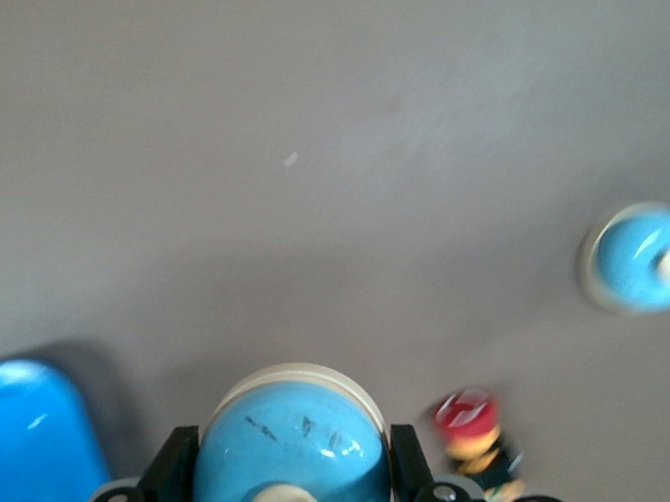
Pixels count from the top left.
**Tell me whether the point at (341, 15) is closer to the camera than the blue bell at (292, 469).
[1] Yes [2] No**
2

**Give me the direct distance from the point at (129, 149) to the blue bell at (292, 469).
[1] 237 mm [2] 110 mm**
1

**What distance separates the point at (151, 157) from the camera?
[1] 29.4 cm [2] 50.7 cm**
1

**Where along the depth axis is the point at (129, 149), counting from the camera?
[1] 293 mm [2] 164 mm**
1

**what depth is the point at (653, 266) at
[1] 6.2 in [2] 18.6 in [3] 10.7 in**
3

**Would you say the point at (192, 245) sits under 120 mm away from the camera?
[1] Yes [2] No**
2

